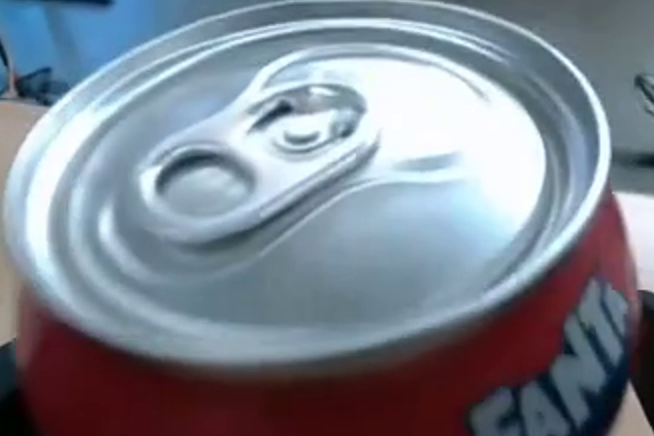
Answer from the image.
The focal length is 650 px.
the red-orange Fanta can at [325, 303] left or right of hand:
left
